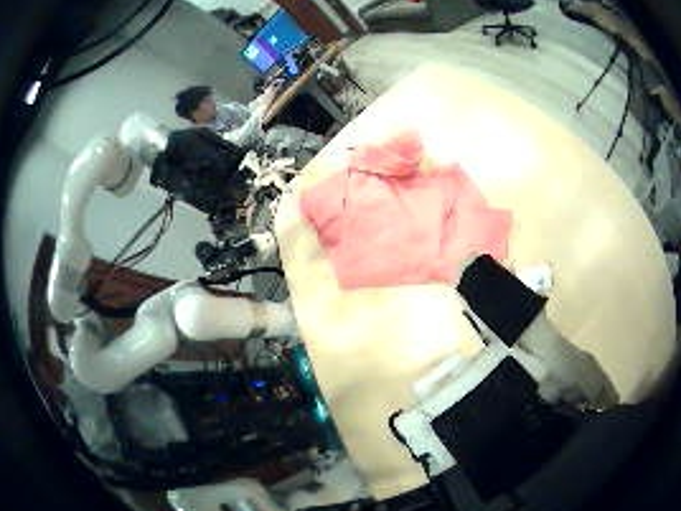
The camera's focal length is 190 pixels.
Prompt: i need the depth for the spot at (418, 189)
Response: Its depth is about 0.291 m.

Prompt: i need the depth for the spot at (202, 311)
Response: Its depth is about 0.327 m.

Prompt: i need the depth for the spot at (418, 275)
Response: Its depth is about 0.297 m.

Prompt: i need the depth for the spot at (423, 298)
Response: Its depth is about 0.311 m.

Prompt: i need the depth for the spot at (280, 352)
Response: Its depth is about 0.567 m.

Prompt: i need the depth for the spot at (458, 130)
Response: Its depth is about 0.316 m.

